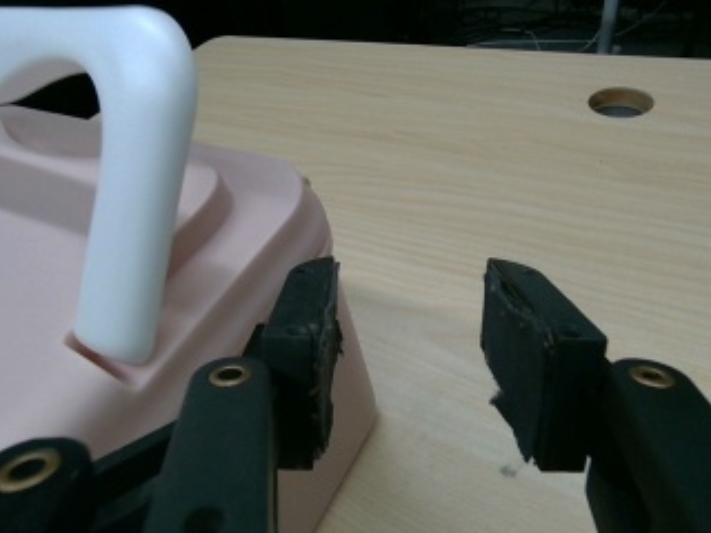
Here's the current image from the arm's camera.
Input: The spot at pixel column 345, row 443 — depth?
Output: 8.7 inches.
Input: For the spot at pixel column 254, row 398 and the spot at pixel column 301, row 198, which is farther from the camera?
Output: The spot at pixel column 301, row 198.
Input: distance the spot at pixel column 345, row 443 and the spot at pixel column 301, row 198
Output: 5.0 inches.
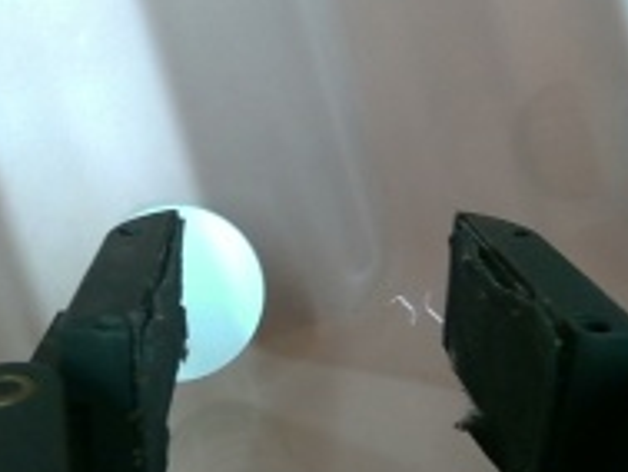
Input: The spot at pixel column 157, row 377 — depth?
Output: 3.2 inches.
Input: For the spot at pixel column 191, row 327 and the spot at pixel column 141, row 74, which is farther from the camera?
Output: The spot at pixel column 141, row 74.
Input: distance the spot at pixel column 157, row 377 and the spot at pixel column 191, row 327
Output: 3.2 inches.
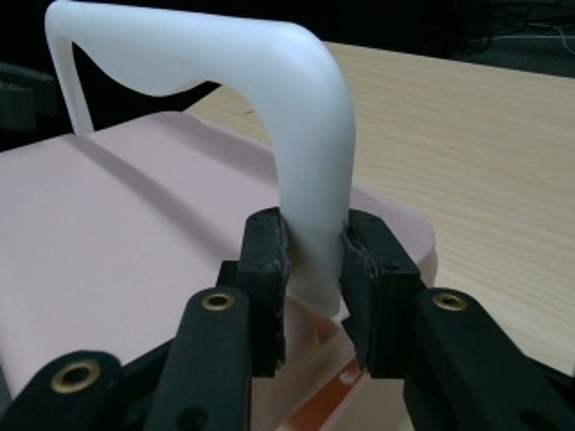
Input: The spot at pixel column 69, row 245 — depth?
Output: 5.5 inches.
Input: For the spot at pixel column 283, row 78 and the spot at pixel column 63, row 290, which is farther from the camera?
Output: The spot at pixel column 63, row 290.
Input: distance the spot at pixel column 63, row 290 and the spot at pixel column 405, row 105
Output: 17.8 inches.
